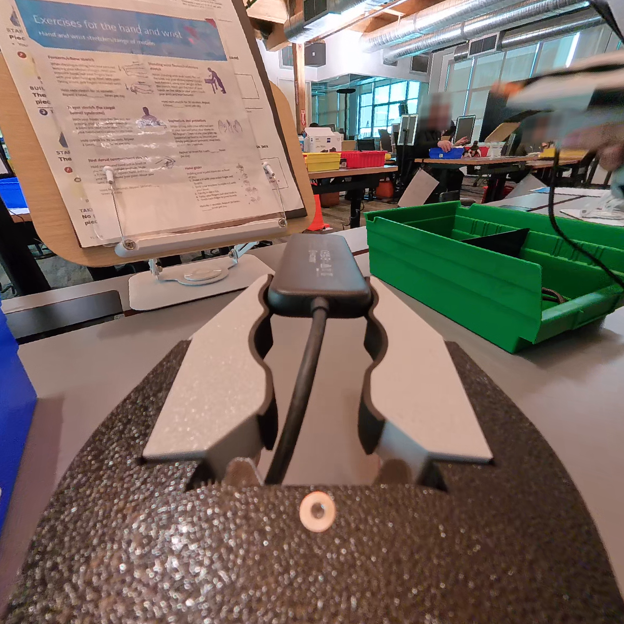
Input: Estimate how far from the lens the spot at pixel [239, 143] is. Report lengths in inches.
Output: 16.2 in
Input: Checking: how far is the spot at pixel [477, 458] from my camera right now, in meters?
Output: 0.061 m
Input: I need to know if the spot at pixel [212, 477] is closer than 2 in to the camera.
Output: no
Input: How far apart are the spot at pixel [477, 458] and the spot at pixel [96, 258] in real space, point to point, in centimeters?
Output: 39.8 cm
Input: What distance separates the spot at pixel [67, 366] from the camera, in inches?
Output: 12.5 in
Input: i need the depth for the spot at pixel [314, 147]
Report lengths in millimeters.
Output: 2350 mm
